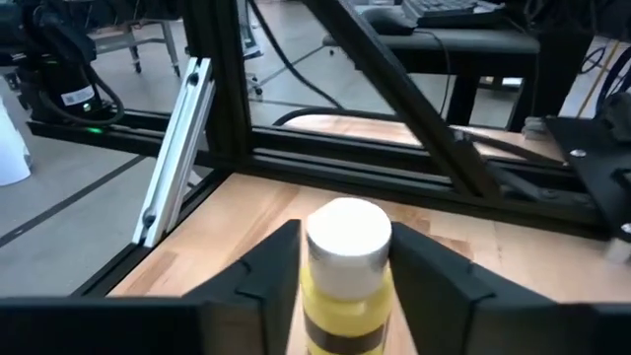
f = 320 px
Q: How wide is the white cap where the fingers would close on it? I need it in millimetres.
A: 24mm
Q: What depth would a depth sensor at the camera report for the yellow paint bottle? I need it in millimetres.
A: 98mm
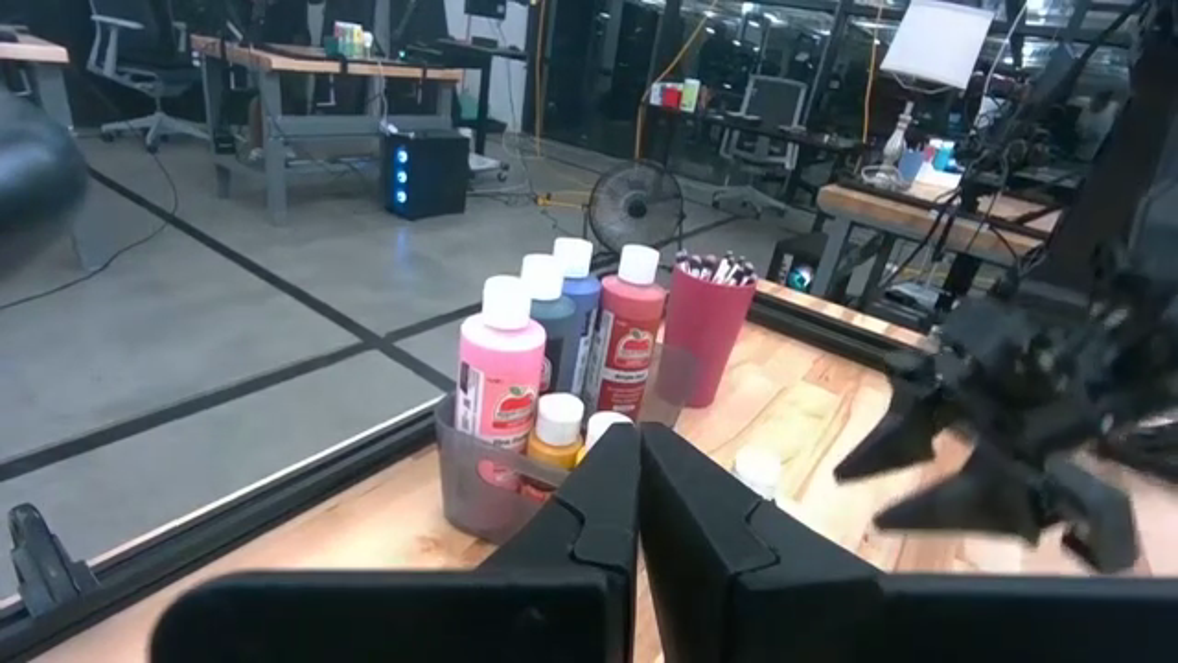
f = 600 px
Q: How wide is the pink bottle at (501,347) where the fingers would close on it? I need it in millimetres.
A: 46mm
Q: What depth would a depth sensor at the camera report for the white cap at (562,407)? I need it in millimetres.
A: 346mm
